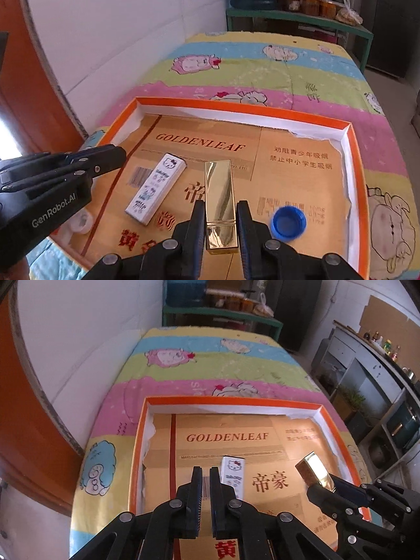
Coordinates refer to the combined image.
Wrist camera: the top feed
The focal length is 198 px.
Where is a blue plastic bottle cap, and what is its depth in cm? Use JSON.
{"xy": [288, 223], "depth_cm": 16.0}
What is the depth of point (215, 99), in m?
0.297
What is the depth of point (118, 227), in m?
0.175
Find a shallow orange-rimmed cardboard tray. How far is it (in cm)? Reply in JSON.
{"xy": [357, 174], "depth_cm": 16.7}
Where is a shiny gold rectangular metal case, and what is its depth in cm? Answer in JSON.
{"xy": [220, 201], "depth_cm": 11.5}
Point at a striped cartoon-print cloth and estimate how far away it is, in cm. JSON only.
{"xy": [256, 72], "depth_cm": 35.5}
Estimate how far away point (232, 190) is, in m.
0.119
